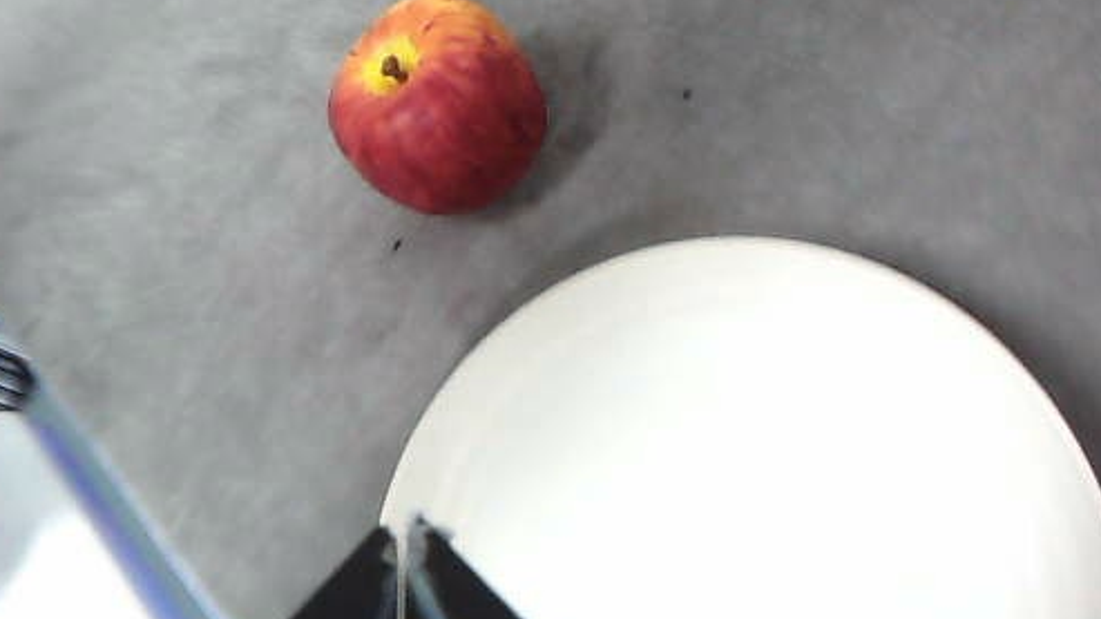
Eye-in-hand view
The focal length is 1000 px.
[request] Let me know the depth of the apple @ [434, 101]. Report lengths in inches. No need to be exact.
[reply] 13 inches
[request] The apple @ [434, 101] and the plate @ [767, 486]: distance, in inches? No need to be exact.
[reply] 6 inches
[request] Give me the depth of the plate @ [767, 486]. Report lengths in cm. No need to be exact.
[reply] 30 centimeters
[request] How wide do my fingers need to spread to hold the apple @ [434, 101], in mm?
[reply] 75 millimeters
